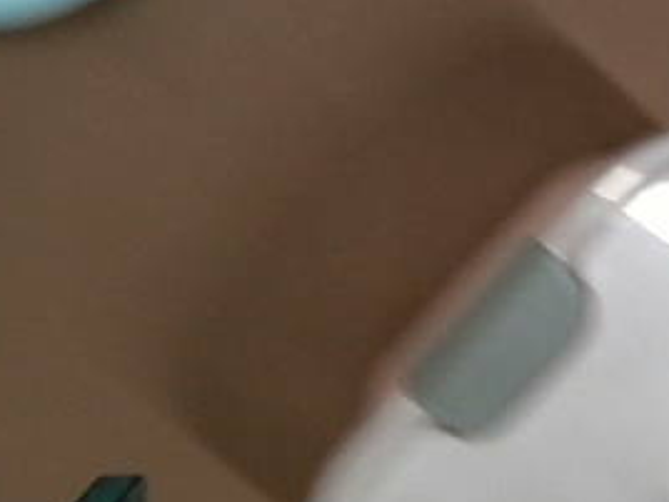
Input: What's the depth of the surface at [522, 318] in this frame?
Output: 30.4 centimeters
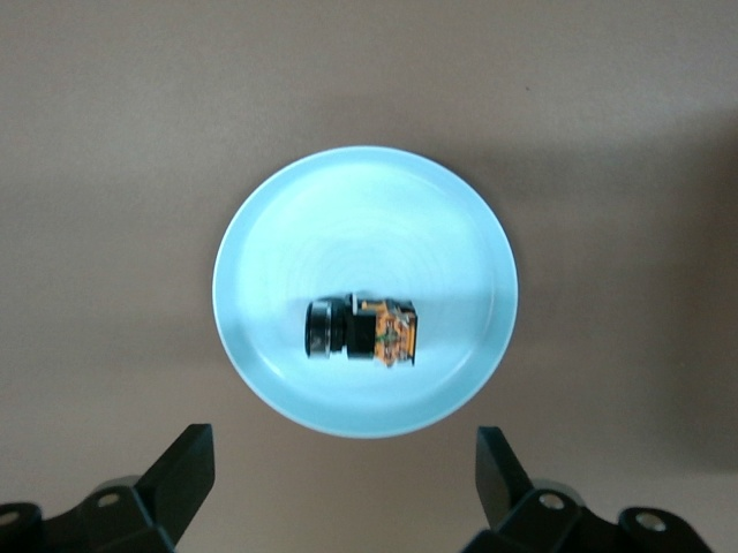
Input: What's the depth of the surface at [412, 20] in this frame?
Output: 24.9 centimeters
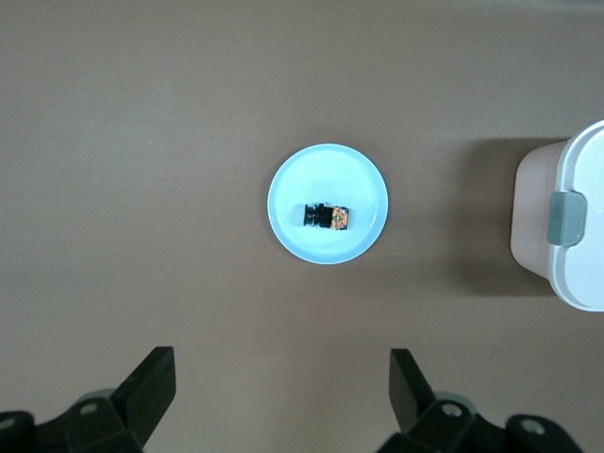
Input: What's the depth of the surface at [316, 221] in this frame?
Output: 55.7 centimeters
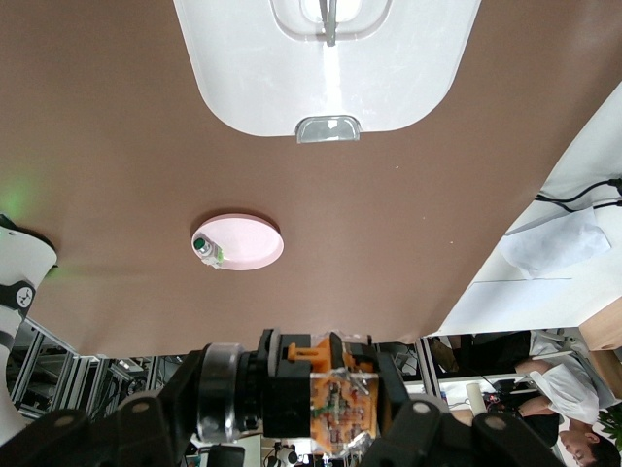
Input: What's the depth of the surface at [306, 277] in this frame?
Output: 92.7 centimeters
